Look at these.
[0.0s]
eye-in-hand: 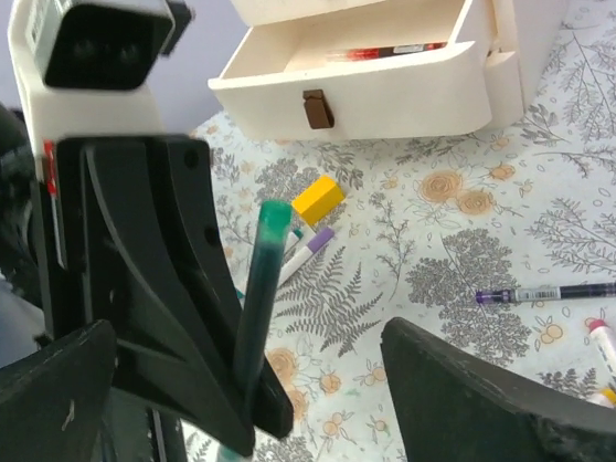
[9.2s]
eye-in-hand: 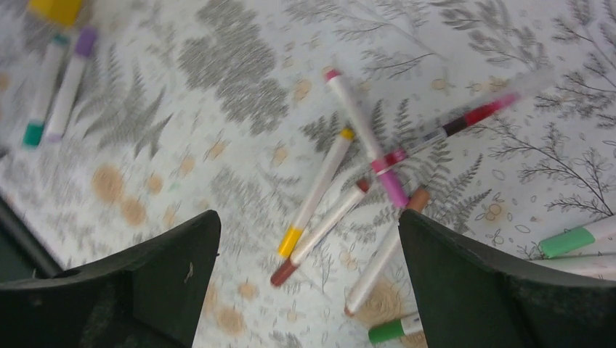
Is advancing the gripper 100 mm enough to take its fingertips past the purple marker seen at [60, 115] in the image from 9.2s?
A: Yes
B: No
B
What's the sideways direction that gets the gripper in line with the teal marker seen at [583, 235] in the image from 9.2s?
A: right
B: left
A
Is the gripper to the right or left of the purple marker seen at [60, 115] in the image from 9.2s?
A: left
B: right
B
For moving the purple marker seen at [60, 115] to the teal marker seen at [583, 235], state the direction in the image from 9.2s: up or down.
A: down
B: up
A
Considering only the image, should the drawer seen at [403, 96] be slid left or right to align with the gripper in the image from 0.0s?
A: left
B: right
A
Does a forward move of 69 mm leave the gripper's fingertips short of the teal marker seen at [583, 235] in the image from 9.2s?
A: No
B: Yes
A
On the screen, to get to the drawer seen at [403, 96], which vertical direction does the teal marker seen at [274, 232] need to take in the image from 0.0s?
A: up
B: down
A
